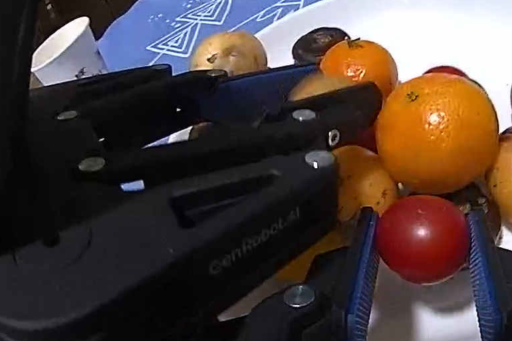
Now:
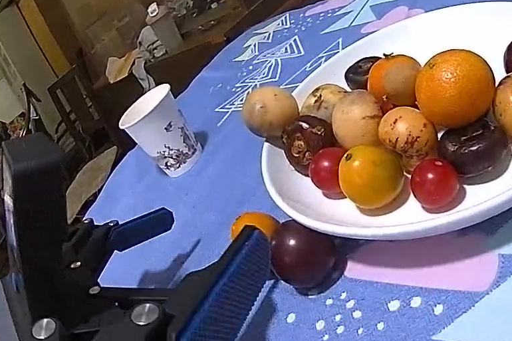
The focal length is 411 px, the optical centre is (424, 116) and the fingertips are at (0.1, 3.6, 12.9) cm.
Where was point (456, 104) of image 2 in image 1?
[439, 167]
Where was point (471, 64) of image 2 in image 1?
[470, 104]
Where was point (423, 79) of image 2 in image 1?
[399, 112]
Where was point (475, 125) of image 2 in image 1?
[458, 196]
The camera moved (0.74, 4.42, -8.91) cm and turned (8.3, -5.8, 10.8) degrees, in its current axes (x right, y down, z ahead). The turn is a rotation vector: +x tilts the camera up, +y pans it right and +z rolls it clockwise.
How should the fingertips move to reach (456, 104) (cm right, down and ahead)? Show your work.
In image 1: (439, 167)
Lens distortion: small
Corrected for the turn = (439, 167) rotated by (-8.3, 5.8, -10.8) degrees = (497, 222)
Parallax in y = 222 - 104 = 118 px
Pixels from centre = 222 - 116 = 106 px
Depth = (focal length × move down - pixels from centre × move ahead) / parallax = (411 × 4.42 - 106 × (-8.91)) / 118 = (1816.62 - (-944.46)) / 118 = 2761.08 / 118 = 23.4 cm
Right of the camera = (x - centre x) × depth / focal length = (456 - 424) × 23.4 / 411 = 1.8 cm
Down from the camera = (y - centre y) × depth / focal length = (104 - 116) × 23.4 / 411 = -0.7 cm
From the fingertips = (right, down, depth) - fingertips = (1.8, -0.7, 23.4) - (0.1, 3.6, 12.9) = (1.7, -4.3, 10.5) cm
Between the fingers? no
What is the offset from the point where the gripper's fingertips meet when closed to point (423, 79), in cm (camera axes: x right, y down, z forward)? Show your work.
In image 1: (399, 112)
Lens distortion: small
Corrected for the turn = (399, 112) rotated by (-8.3, 5.8, -10.8) degrees = (446, 172)
Parallax in y = 172 - 79 = 93 px
Pixels from centre = 172 - 116 = 56 px
Depth = (focal length × move down - pixels from centre × move ahead) / parallax = (411 × 4.42 - 56 × (-8.91)) / 93 = (1816.62 - (-498.96)) / 93 = 2315.58 / 93 = 24.9 cm
Right of the camera = (x - centre x) × depth / focal length = (423 - 424) × 24.9 / 411 = -0.1 cm
Down from the camera = (y - centre y) × depth / focal length = (79 - 116) × 24.9 / 411 = -2.2 cm
From the fingertips = (right, down, depth) - fingertips = (-0.1, -2.2, 24.9) - (0.1, 3.6, 12.9) = (-0.2, -5.8, 12.0) cm
Between the fingers? no
